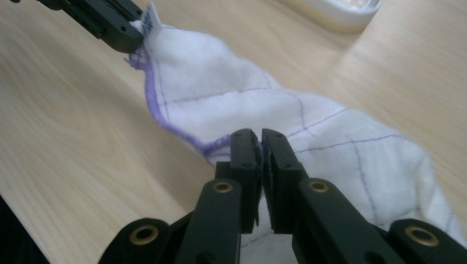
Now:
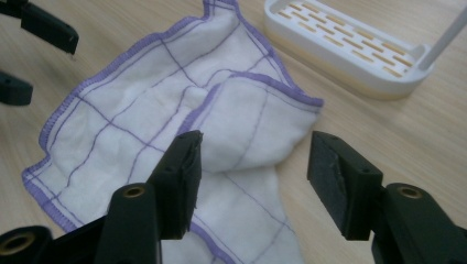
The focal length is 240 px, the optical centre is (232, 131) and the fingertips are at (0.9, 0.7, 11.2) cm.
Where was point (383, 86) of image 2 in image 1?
[345, 16]
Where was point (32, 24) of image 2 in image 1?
out of view
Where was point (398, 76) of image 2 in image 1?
[357, 5]
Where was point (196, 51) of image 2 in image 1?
out of view
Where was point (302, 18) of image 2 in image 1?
out of view
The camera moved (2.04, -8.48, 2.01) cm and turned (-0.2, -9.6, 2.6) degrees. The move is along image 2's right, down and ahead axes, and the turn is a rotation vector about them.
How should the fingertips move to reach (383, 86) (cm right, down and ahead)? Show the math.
In image 1: (345, 16)
Lens distortion: small
With the camera's turn undone = (345, 16) rotated by (0.2, 9.6, -2.6) degrees = (393, -3)
Disparity in y = -3 - 86 = -89 px
Pixels from centre = -3 - 131 = -134 px
Depth = (focal length · move down - pixels from centre · move ahead) / disparity = (240 · (-8.48) - (-134) · 2.01) / (-89) = (-2035.2 - (-269.34)) / (-89) = -1765.86 / (-89) = 19.8 cm
Right of the camera = (x - centre x) · depth / focal length = (383 - 232) · 19.8 / 240 = 12.5 cm
Down from the camera = (y - centre y) · depth / focal length = (86 - 131) · 19.8 / 240 = -3.7 cm
From the fingertips = (right, down, depth) - fingertips = (12.5, -3.7, 19.8) - (0.9, 0.7, 11.2) = (11.6, -4.4, 8.6) cm
Between the fingers? no
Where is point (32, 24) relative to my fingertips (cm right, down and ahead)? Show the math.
In image 1: out of view, so can't triangulate
Depth ≈ 19.5 cm
Right of the camera ≈ -16.4 cm
Down from the camera ≈ -8.8 cm
From the fingertips = (right, down, depth) - fingertips = (-16.4, -8.8, 19.5) - (0.9, 0.7, 11.2) = (-17.3, -9.5, 8.3) cm
Between the fingers? no
